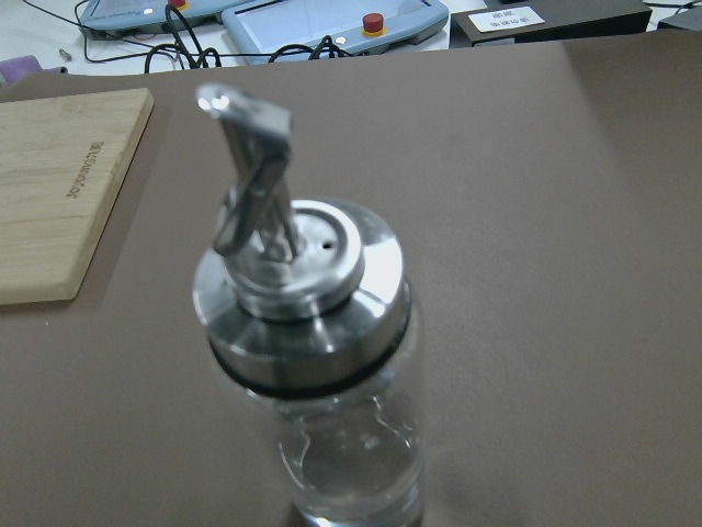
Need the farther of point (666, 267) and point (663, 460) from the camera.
Point (666, 267).
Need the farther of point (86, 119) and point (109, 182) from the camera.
Point (86, 119).
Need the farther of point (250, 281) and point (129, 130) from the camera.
Point (129, 130).
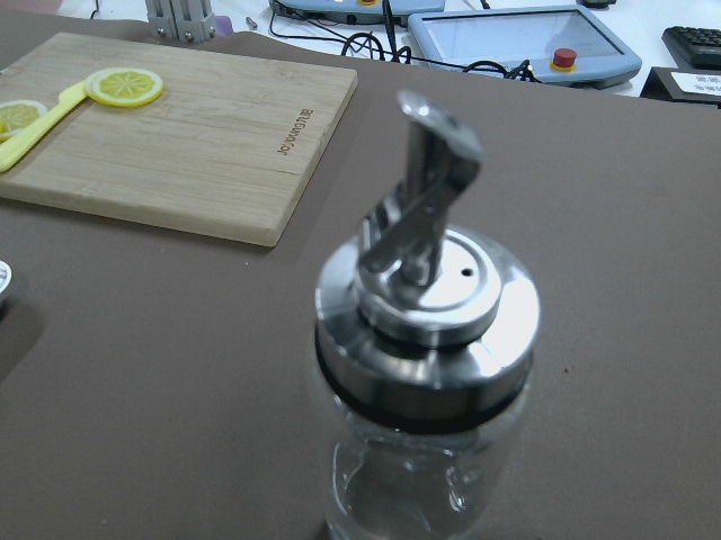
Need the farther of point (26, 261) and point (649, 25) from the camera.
Point (649, 25).
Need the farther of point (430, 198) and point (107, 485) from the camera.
Point (107, 485).
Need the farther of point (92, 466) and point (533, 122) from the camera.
Point (533, 122).
